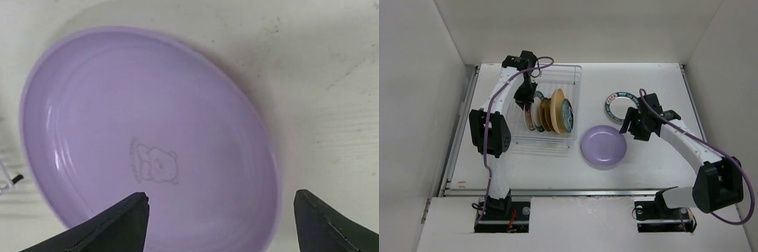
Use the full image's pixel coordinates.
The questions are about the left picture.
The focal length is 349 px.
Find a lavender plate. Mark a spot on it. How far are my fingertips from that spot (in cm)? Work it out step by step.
Where the fingertips would meet: pixel (220, 197), depth ≈ 14.9 cm
Lavender plate: pixel (148, 151), depth ≈ 25.4 cm
Ahead = object depth - fingertip depth = 25.4 - 14.9 = 10.5 cm
Right of the fingertips ≈ -5.7 cm
Down from the fingertips ≈ -2.0 cm
Total distance = sqrt(ahead^2 + right^2 + down^2) = sqrt(10.5^2 + (-5.7)^2 + (-2.0)^2) = 12.1 cm
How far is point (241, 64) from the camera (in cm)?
20.8
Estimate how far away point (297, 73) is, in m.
0.201
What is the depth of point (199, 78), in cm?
21.9
